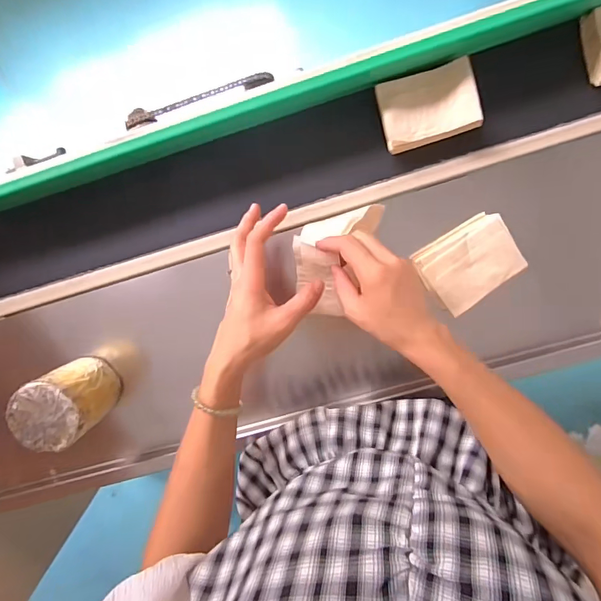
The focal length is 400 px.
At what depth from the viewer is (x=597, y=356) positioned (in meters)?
1.40

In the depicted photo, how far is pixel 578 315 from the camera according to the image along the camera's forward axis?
94.2 centimetres

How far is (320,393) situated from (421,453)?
20.6cm

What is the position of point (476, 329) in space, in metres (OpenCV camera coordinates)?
(0.477, 0.078, 1.092)

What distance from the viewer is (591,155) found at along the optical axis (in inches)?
33.59

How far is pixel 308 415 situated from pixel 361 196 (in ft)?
0.87

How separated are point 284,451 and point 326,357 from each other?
176 mm

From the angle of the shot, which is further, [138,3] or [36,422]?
[138,3]

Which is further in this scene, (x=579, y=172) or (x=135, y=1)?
(x=135, y=1)

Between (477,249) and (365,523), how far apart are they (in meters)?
0.33

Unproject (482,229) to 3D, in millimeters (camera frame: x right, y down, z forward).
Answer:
(207, -81, 458)

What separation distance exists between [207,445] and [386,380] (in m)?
0.28

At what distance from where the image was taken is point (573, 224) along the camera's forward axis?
0.93m

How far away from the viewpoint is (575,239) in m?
0.93

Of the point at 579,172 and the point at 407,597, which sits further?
the point at 579,172

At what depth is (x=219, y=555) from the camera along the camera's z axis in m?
0.31

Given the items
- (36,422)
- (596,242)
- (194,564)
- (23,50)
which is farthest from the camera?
(23,50)

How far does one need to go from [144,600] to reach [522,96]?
24.14 inches

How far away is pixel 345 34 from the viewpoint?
156.3 centimetres

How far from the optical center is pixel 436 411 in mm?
421

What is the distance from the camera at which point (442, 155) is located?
46.5 cm

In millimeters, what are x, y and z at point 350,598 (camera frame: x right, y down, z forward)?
(28, 167, 226)

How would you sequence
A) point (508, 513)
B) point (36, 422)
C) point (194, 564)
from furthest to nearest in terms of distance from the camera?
point (36, 422) > point (508, 513) > point (194, 564)
